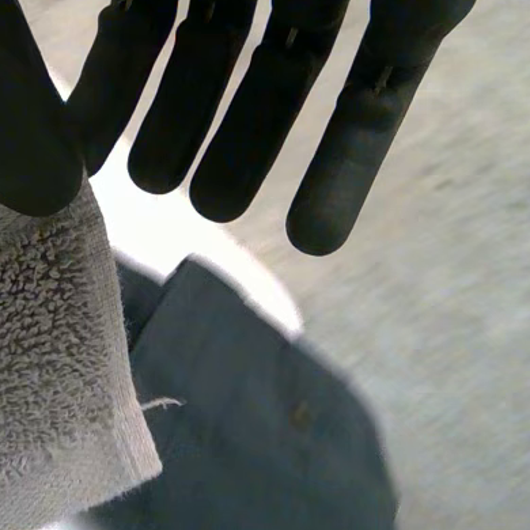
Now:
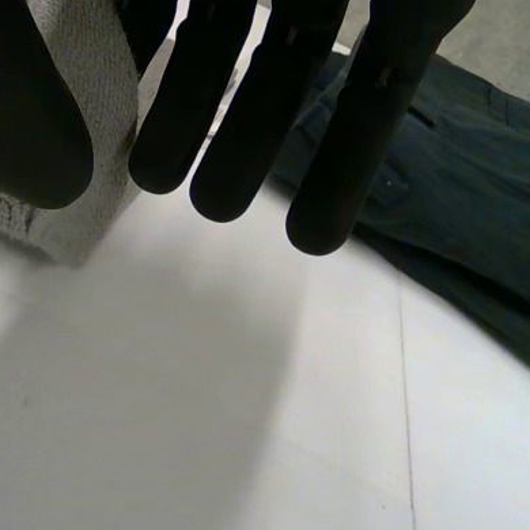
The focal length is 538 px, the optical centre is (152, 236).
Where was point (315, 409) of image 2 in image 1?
out of view
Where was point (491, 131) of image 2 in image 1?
[258, 448]
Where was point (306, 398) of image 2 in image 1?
out of view
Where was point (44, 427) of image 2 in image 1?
out of view
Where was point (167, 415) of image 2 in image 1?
out of view
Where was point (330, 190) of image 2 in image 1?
moved
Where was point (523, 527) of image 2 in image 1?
out of view
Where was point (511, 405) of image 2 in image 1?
out of view
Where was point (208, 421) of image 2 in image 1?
out of view
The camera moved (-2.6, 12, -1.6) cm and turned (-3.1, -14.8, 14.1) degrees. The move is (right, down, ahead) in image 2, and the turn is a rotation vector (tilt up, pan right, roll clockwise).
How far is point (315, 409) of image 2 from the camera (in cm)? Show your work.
Same point in image 1: out of view, so can't triangulate
Depth: about 18.2 cm
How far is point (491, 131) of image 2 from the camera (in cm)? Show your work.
Same point in image 1: (258, 448)
Lens distortion: small
Corrected for the turn = (258, 448) rotated by (3.1, 14.8, -14.1) degrees = (460, 382)
Shift in y = 382 - 131 = 251 px
Pixels from centre = 382 - 236 = 146 px
Depth = (focal length * move down - pixels from centre * move ahead) / shift = (538 * 12 - 146 * (-1.6)) / 251 = (6456 - (-233.6)) / 251 = 6689.6 / 251 = 26.7 cm
